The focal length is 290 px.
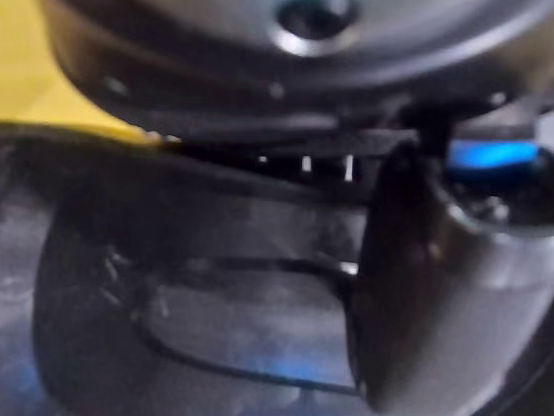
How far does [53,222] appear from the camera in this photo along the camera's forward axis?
10.6 centimetres

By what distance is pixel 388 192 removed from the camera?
0.207ft

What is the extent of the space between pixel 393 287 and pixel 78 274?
0.355ft

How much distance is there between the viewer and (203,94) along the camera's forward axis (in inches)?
2.11

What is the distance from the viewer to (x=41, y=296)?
0.113m

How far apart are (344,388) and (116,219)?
0.106 metres

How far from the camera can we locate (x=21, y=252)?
10.7cm

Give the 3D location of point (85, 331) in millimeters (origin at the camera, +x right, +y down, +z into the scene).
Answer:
(-72, 47, 114)

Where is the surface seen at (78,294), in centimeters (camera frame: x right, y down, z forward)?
(-7.2, 3.2, 11.2)

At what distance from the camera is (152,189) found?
9.6cm

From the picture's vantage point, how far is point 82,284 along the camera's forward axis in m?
0.111

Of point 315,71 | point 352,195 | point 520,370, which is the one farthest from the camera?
point 520,370

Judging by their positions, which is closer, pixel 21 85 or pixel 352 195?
pixel 352 195

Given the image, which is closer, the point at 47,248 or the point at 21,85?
the point at 47,248

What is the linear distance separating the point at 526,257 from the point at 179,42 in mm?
62

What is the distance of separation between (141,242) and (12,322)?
0.185ft

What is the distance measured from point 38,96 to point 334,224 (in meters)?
0.170

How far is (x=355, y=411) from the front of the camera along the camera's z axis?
116 millimetres

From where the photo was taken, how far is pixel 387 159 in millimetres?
68

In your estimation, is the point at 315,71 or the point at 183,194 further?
the point at 183,194

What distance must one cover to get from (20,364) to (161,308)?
0.181 ft

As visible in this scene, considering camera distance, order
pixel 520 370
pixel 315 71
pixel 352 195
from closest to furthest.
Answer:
pixel 315 71, pixel 352 195, pixel 520 370

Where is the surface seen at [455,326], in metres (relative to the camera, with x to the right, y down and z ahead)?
(0.033, 0.022, 0.051)
